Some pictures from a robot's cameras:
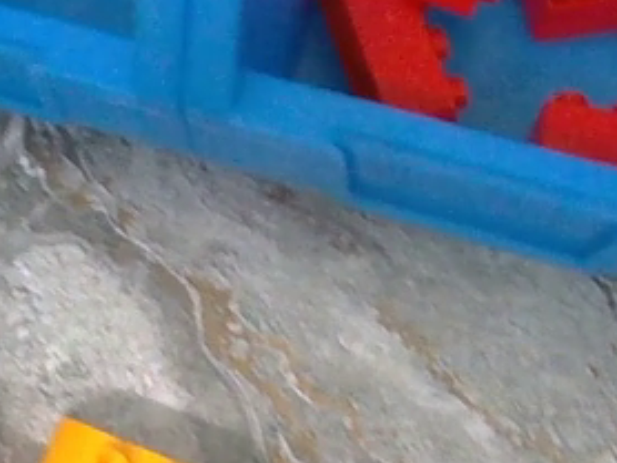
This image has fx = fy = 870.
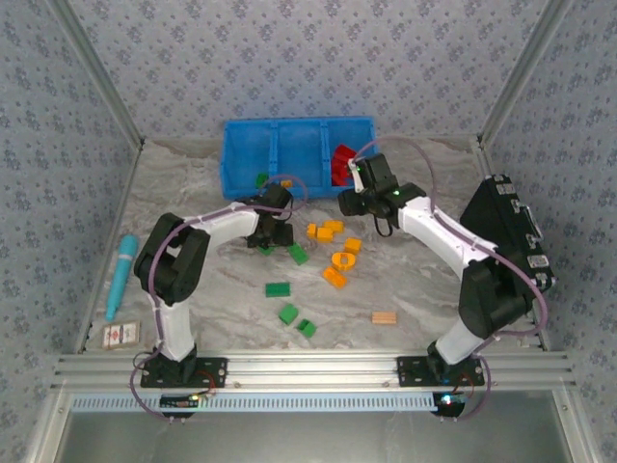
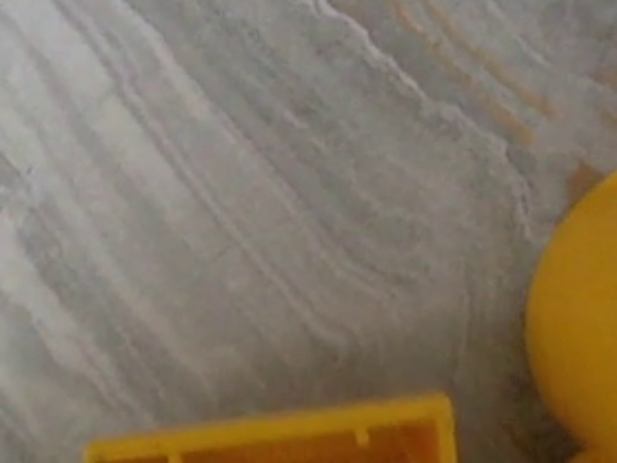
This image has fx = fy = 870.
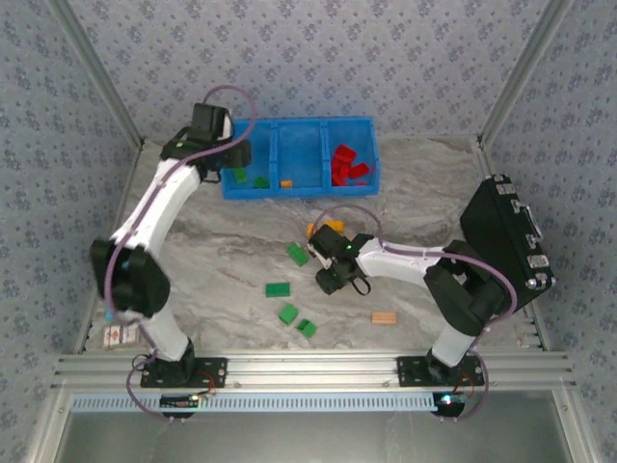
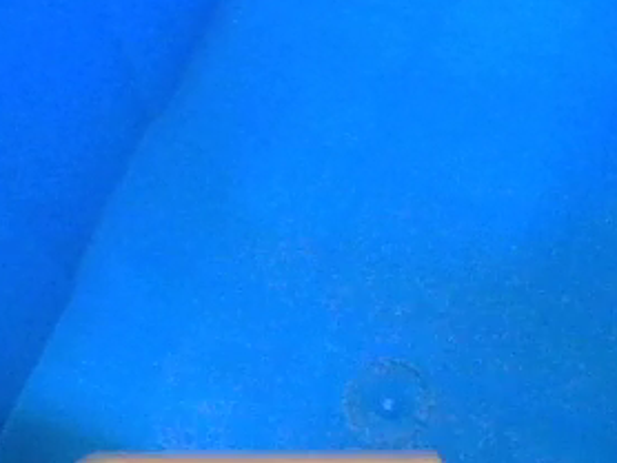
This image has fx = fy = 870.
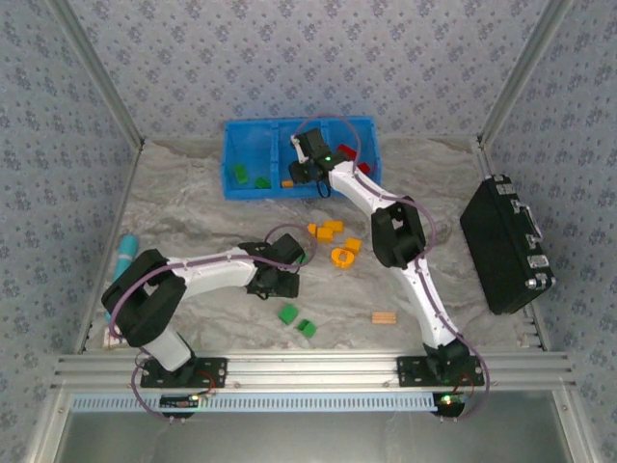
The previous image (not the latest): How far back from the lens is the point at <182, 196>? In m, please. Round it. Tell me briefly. Its depth is about 0.17 m.
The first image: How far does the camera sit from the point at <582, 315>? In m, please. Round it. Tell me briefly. The camera is 0.25 m from the point at <582, 315>.
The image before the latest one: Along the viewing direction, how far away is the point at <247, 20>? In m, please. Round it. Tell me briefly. Roughly 0.18 m.
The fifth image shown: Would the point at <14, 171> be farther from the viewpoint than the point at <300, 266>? No.
